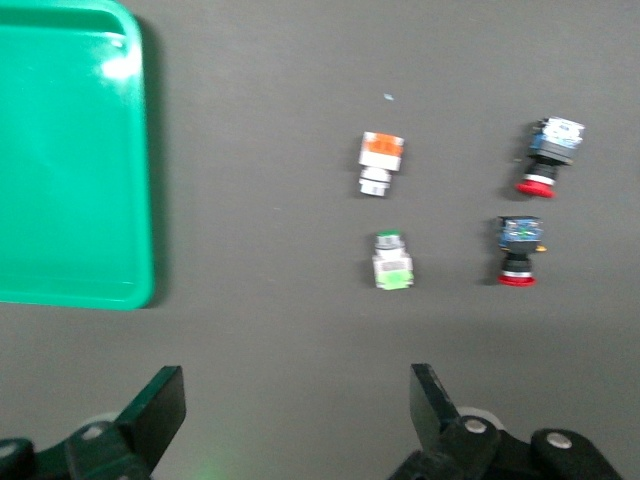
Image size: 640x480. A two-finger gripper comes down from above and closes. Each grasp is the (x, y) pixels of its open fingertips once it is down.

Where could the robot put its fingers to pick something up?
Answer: [[365, 258], [415, 256]]

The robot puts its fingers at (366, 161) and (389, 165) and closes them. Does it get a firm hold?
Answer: No

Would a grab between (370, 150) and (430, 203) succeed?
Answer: No

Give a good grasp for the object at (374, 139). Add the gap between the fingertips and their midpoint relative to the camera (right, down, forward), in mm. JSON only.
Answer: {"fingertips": [[351, 161], [403, 168]], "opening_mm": 57, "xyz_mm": [59, -86, 421]}

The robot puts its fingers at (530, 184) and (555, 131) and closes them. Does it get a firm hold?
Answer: No

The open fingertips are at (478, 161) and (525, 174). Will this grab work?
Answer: No

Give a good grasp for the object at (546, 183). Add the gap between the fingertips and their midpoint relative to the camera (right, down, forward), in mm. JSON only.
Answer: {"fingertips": [[508, 147], [576, 168]], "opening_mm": 77, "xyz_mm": [234, -91, 410]}

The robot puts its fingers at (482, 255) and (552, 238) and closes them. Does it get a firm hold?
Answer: Yes

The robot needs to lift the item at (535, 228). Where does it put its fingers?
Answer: [[496, 283], [530, 209]]

